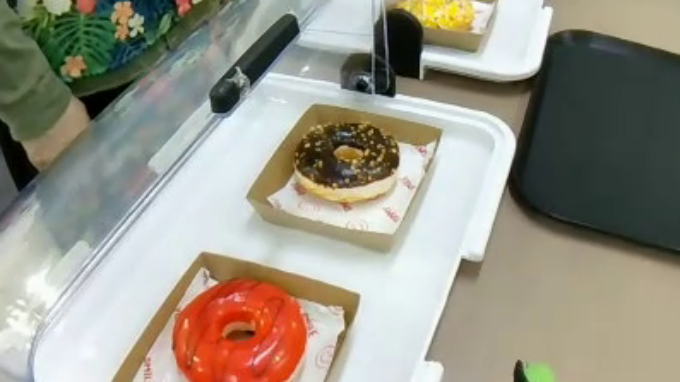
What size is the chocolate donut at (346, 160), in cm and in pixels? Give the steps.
True span ≈ 9.1 cm
Edge pixels: (295, 162), (398, 162)
Span in pixels = 398 - 295 = 103 px
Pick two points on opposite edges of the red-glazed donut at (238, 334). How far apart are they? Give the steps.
True span ≈ 9.3 cm
Edge pixels: (173, 340), (305, 340)
Span in pixels = 305 - 173 = 132 px
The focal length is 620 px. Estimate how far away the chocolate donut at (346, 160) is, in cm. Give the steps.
Distance from the camera = focal length × true span / span in pixels = 620 × 9.1 / 103 = 54.8 cm
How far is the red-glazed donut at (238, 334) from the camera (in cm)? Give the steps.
Distance from the camera = focal length × true span / span in pixels = 620 × 9.3 / 132 = 43.7 cm
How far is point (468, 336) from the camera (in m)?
0.441
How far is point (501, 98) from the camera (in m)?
0.642
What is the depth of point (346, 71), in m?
0.642
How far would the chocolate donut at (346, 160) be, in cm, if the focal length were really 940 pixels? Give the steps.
Distance from the camera = focal length × true span / span in pixels = 940 × 9.1 / 103 = 83.0 cm
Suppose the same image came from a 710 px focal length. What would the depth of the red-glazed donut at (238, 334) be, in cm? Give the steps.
Distance from the camera = focal length × true span / span in pixels = 710 × 9.3 / 132 = 50.0 cm
